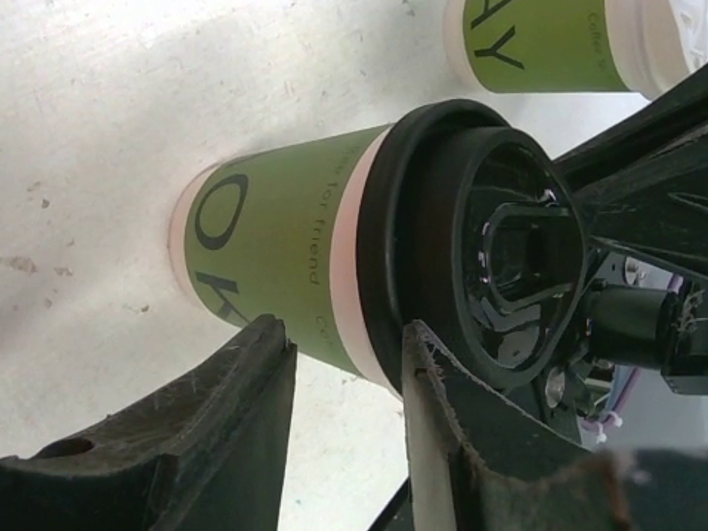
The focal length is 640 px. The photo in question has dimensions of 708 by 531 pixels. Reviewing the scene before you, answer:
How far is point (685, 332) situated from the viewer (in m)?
0.43

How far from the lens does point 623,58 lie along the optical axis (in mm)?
285

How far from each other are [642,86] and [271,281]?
211 mm

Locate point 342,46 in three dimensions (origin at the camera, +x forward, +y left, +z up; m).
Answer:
(0.295, 0.005, 0.101)

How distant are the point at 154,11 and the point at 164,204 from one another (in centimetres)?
6.8

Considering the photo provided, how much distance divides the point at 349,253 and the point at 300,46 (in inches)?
5.86

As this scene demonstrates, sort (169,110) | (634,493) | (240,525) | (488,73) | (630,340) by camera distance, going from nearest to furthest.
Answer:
1. (634,493)
2. (240,525)
3. (169,110)
4. (488,73)
5. (630,340)

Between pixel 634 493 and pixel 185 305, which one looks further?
pixel 185 305

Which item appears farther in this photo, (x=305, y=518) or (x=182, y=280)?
(x=305, y=518)

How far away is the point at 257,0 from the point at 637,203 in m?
0.17

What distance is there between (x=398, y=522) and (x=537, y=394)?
15.6cm

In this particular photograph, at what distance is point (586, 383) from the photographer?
51.6 cm

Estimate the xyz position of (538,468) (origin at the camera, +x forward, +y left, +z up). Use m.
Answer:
(0.068, -0.020, -0.022)

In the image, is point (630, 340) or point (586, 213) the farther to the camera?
point (630, 340)

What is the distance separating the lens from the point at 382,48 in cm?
31.4

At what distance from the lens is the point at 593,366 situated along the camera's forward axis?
515 mm

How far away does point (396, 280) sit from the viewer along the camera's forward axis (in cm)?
15.5

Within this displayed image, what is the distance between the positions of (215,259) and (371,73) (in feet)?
0.47

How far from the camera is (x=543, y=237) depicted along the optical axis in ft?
0.62

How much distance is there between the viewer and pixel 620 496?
3.2 centimetres

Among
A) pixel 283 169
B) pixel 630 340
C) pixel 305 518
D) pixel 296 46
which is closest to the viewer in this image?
pixel 283 169

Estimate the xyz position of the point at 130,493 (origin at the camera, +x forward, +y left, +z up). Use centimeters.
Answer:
(5.4, 1.9, -1.9)

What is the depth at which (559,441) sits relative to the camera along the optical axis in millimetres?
78
